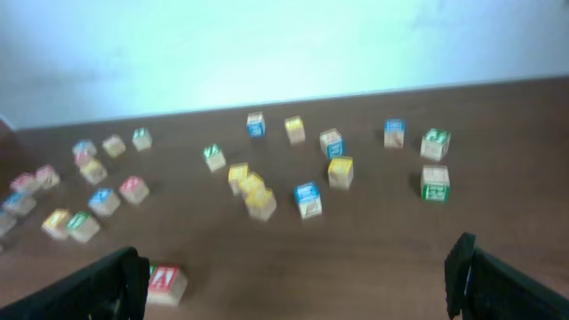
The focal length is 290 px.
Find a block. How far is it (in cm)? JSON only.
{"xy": [307, 195], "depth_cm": 39.3}
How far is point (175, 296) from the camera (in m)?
0.338
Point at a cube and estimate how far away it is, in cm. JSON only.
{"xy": [437, 137], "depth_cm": 43.1}
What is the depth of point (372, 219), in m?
0.378
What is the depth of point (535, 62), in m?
0.547
